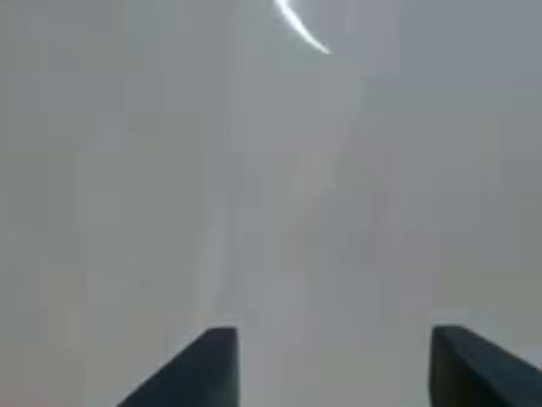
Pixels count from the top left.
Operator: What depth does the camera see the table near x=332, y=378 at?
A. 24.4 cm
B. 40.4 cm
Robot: A. 24.4 cm
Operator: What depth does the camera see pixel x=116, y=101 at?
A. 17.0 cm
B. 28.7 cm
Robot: B. 28.7 cm
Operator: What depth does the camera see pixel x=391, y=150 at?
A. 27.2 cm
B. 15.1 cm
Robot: A. 27.2 cm
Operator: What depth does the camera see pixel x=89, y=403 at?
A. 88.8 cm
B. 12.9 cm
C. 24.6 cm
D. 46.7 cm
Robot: C. 24.6 cm
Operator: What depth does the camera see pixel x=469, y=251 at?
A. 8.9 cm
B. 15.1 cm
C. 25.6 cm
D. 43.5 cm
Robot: C. 25.6 cm
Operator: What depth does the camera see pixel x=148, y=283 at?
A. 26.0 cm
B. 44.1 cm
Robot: A. 26.0 cm
